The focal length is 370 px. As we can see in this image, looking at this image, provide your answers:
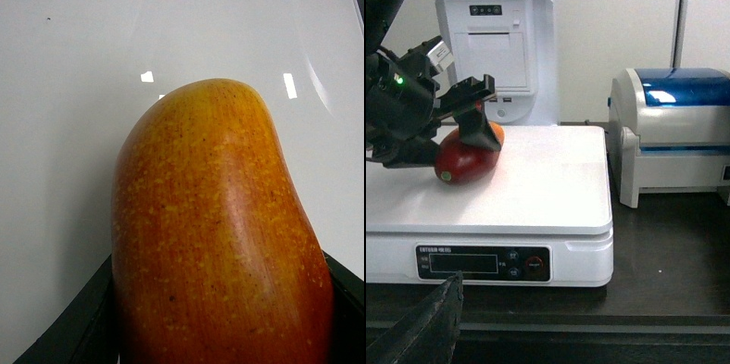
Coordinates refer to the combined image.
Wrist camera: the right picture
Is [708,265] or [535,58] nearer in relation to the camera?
[708,265]

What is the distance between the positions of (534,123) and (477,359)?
36.7 cm

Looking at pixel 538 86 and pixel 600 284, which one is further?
pixel 538 86

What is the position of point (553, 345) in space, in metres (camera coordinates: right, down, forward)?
(0.006, 0.169, 0.377)

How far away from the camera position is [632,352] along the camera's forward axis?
14.91 inches

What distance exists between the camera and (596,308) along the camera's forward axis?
36.9 cm

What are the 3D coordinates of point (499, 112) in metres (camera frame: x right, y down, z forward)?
(-0.075, -0.108, 0.603)

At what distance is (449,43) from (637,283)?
41.3cm

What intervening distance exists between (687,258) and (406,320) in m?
0.406

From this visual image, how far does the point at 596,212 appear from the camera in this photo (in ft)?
1.223

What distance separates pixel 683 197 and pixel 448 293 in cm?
50.8

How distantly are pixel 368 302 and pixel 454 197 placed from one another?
13.7cm

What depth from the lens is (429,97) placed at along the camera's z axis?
332 mm

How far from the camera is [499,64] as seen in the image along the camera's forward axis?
555 millimetres

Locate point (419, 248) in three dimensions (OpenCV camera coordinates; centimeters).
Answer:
(-12.6, 6.6, 37.5)

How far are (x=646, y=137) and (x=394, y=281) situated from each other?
0.341m

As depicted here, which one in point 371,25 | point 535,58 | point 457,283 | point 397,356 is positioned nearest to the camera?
point 397,356

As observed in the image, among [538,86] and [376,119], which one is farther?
[538,86]

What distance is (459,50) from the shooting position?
54.6 centimetres

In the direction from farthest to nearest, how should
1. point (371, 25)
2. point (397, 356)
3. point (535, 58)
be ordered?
point (535, 58) > point (371, 25) > point (397, 356)

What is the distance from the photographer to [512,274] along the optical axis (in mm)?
369

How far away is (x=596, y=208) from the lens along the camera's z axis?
380mm

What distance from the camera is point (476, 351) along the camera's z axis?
374mm
